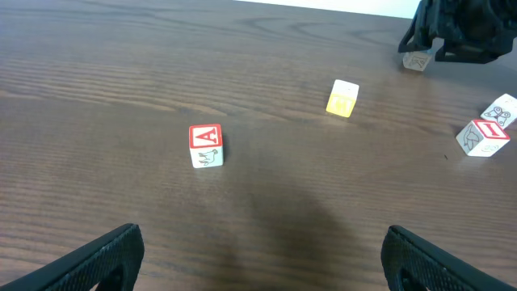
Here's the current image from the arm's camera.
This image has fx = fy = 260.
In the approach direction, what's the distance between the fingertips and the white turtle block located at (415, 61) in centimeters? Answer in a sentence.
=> The forward offset of the white turtle block located at (415, 61) from the gripper's fingertips along the approach axis is 35.0cm.
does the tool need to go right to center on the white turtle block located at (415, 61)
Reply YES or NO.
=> YES
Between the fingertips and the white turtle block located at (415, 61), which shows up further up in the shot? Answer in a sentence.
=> The white turtle block located at (415, 61) is further up in the shot.
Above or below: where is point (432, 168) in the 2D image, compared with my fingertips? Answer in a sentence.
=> Point (432, 168) appears above the fingertips in the 2D image.
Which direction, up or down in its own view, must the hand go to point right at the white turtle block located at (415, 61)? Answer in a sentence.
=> Per the wrist feed, pointing the jaws at the white turtle block located at (415, 61) needs a move up.
